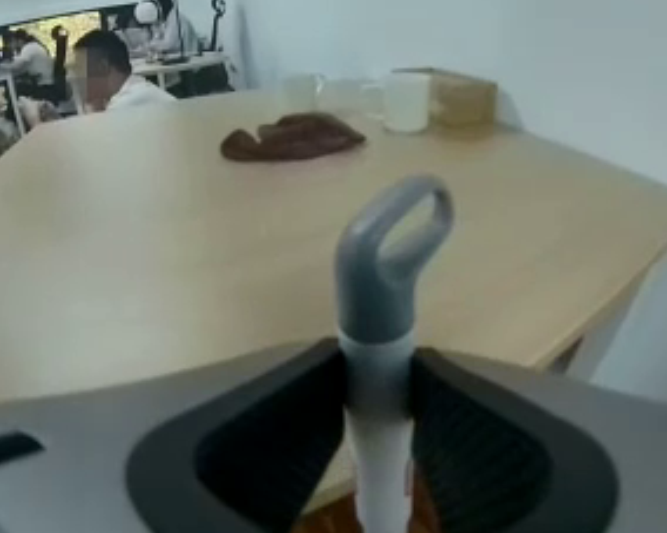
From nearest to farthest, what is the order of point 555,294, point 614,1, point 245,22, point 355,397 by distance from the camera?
1. point 355,397
2. point 555,294
3. point 614,1
4. point 245,22

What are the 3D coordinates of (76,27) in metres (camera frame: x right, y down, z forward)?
(-3.434, -2.751, 3.386)

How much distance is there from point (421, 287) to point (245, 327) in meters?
0.141

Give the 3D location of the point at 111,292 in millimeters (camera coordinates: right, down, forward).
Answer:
(-197, 31, 305)

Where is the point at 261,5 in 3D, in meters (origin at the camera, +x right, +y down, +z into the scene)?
(-0.553, -1.732, 1.985)

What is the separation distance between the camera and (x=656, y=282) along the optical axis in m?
0.451

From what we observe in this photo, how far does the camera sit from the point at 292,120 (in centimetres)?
57.5

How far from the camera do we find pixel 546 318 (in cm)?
24.9

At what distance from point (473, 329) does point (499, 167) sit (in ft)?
1.023

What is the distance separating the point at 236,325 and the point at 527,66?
63.8 cm

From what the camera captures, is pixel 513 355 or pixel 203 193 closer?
pixel 513 355

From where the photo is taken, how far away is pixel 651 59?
321 mm

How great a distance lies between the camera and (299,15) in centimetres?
143.5

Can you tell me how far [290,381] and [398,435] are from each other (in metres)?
0.048

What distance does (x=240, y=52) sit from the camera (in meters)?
3.037

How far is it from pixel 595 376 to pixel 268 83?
2456 mm

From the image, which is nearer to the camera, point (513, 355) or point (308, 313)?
point (513, 355)

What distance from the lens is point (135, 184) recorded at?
18.80 inches

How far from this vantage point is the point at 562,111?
494mm

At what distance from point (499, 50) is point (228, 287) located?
65.1 centimetres

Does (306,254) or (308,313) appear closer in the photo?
(308,313)

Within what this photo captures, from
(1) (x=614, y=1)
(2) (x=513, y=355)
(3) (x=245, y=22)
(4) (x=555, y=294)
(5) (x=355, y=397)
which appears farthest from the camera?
(3) (x=245, y=22)

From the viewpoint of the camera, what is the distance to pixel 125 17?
10.170 ft
